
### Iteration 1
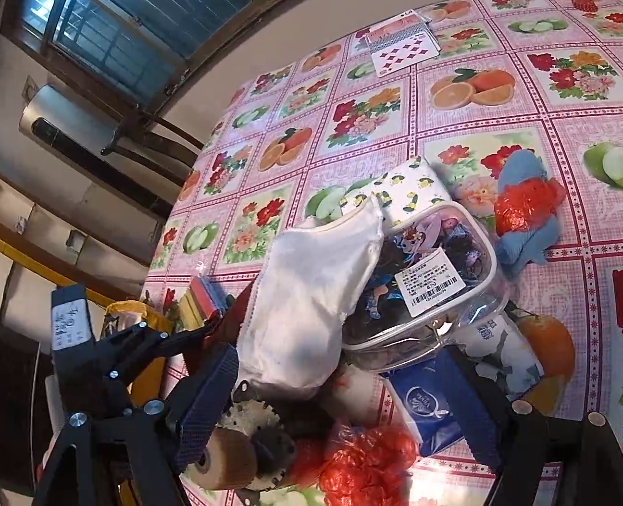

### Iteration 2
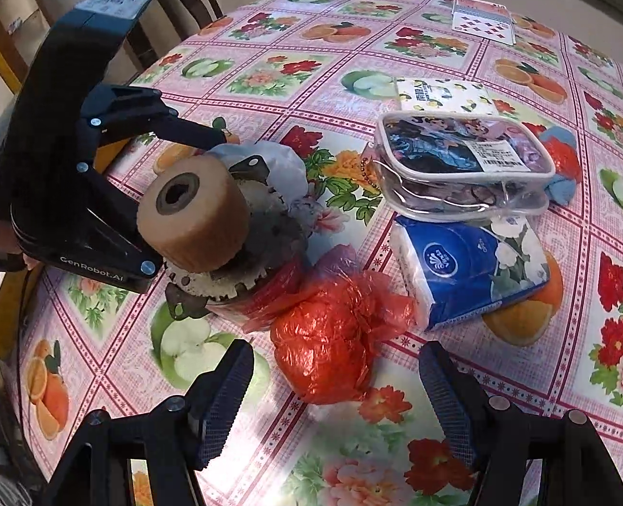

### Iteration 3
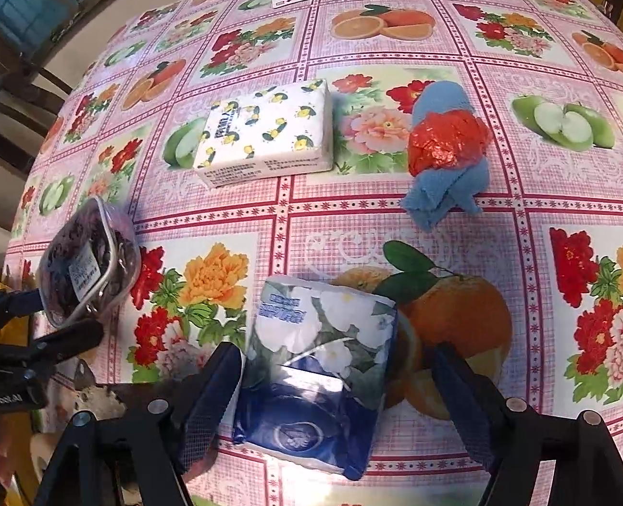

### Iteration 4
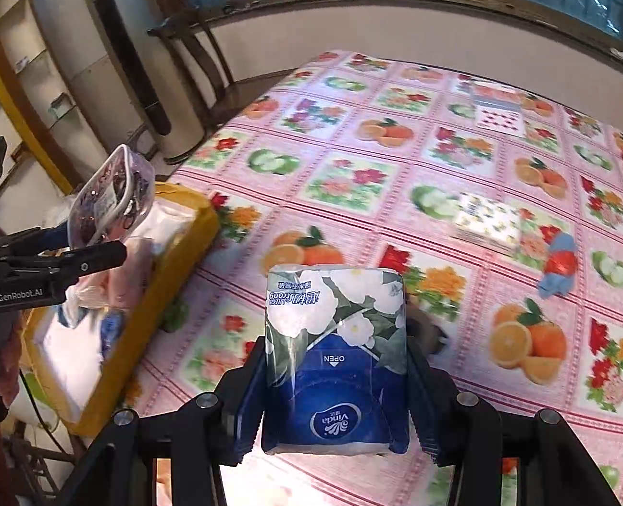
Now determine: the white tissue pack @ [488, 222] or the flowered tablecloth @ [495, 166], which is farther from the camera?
flowered tablecloth
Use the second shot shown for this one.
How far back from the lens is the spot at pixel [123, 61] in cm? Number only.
144.9
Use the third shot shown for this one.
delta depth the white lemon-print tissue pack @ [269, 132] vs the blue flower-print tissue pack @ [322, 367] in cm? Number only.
4.1
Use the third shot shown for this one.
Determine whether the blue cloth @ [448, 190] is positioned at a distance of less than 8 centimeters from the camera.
no
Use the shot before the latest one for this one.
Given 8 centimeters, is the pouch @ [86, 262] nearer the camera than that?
no
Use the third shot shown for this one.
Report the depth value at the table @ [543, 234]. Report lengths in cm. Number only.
11.4
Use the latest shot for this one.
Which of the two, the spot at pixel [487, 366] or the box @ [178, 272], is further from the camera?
box @ [178, 272]
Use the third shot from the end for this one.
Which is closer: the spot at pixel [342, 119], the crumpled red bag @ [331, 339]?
crumpled red bag @ [331, 339]
